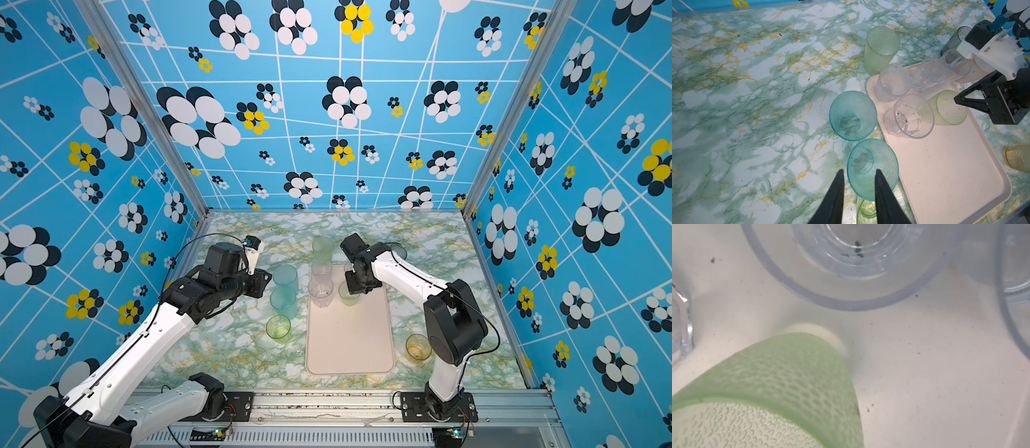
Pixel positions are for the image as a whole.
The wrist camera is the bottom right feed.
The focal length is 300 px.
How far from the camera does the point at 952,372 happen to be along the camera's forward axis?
16.6 cm

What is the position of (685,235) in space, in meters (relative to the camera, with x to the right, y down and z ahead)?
(-0.085, -0.049, 0.151)

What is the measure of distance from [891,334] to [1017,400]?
0.252 feet

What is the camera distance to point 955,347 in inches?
6.36

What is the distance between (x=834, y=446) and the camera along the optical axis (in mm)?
81

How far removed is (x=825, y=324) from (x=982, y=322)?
0.268ft

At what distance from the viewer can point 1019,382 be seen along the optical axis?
16.6 centimetres

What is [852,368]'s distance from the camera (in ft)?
0.552

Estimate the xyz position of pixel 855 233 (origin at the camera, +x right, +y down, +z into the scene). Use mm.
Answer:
(3, -48, 146)

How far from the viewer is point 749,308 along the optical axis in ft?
0.529

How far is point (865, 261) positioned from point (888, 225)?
0.020 m

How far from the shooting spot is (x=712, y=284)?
0.158m

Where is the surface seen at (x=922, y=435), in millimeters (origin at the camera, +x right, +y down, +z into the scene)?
(41, 52, 178)

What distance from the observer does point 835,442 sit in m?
0.083

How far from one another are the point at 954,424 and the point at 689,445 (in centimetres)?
13.2

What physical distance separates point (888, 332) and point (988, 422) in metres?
0.074

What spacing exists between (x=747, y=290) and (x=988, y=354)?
0.131m

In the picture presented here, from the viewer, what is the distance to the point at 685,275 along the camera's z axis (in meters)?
0.158
